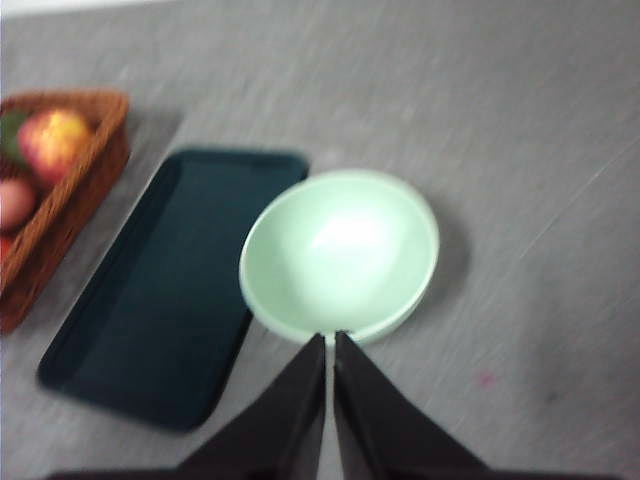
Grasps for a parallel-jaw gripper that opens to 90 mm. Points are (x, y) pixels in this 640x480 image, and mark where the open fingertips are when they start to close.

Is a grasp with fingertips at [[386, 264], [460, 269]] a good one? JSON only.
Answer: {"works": true}

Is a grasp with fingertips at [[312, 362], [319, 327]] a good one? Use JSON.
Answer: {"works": true}

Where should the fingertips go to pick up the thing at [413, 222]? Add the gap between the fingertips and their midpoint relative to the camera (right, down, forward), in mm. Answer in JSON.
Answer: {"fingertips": [[356, 243], [466, 233]], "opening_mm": 82, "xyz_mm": [61, 0, 341]}

